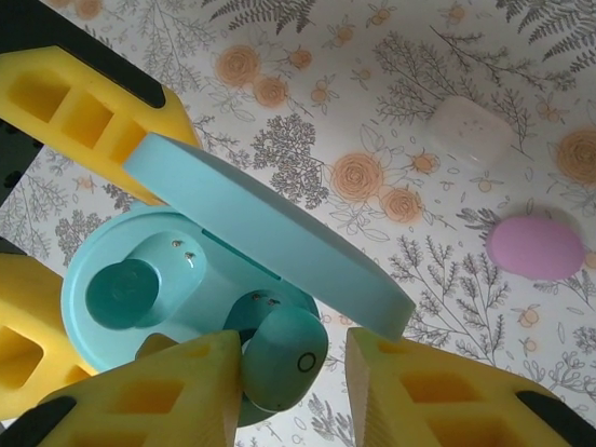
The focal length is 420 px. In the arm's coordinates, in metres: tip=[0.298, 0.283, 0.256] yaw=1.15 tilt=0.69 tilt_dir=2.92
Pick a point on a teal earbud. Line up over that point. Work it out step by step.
Teal earbud: pixel (286, 350)
Going straight down, the gripper lands at: (292, 348)
Error right in the picture ≈ 0.001 m
Error up in the picture ≈ 0.000 m
Picture right, in the arm's axes = (cos(yaw), sin(yaw)) = (cos(1.15), sin(1.15)) = (0.408, 0.913)
Picture up, in the arm's axes = (-sin(yaw), cos(yaw)) = (-0.913, 0.408)
Move = error right · picture right + error up · picture up = 0.001 · (0.408, 0.913) + 0.000 · (-0.913, 0.408) = (0.000, 0.001) m
Target = tip + move = (0.298, 0.283) + (0.000, 0.001) = (0.298, 0.284) m
Length of the move = √(0.000² + 0.001²) = 0.001 m
Already lined up (within 0.02 m)? 0.001 < 0.02, so yes
